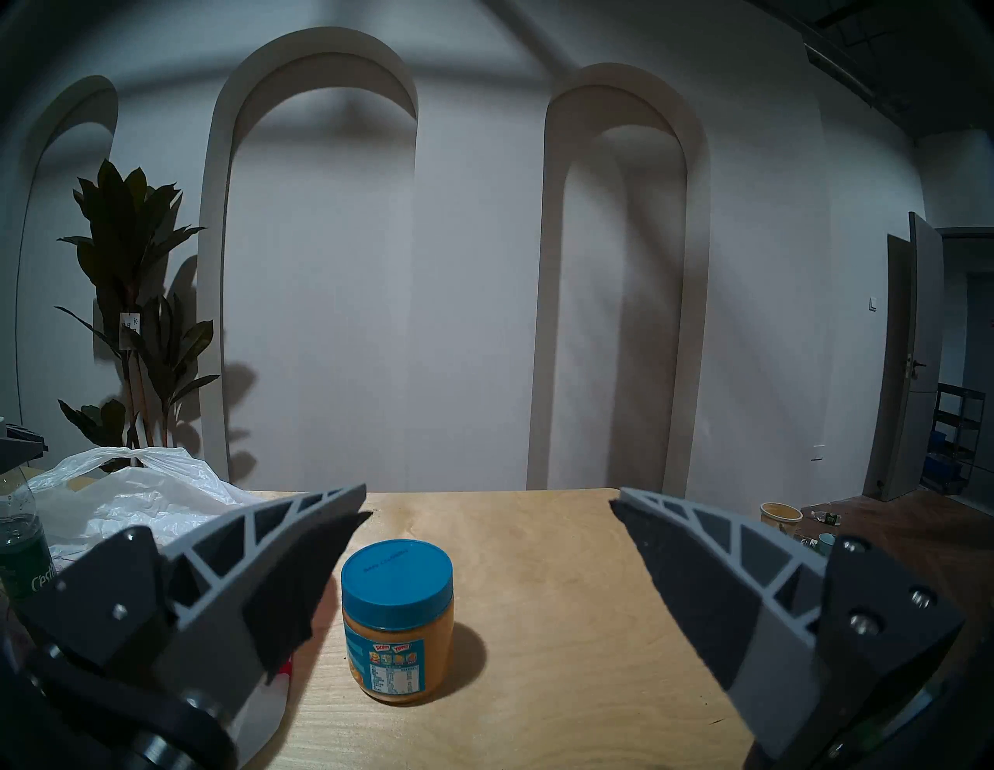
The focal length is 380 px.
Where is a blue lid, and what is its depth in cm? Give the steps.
Location: (395, 581)
Opposite edges: (341, 586), (452, 584)
Size in pixels = √((452 - 341)² + (586 - 584)²) = 111 px
Real size ≈ 7.0 cm
Distance = focal length × real size / size in pixels = 380 × 7.0 / 111 = 24.0 cm
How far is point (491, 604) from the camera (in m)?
0.333
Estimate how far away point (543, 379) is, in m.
1.751
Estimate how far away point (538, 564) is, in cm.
39.8
